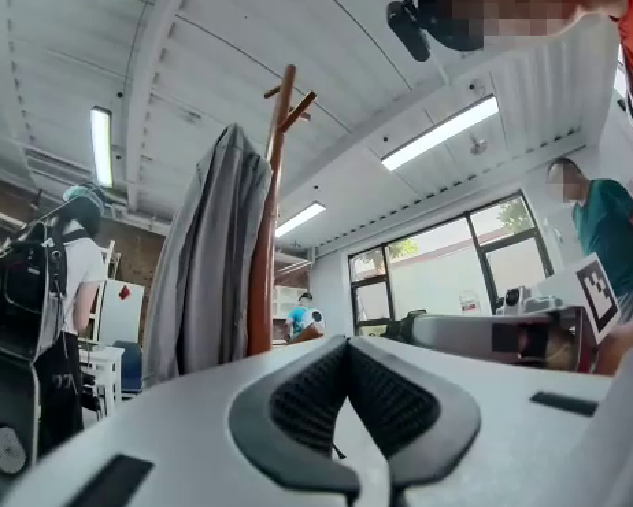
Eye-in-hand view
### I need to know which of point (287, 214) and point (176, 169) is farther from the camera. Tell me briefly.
Of point (287, 214) and point (176, 169), the more distant from the viewpoint is point (287, 214).

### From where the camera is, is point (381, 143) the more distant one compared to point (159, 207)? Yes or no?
No.

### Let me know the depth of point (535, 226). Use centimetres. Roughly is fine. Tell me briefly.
Point (535, 226) appears at a camera distance of 202 centimetres.

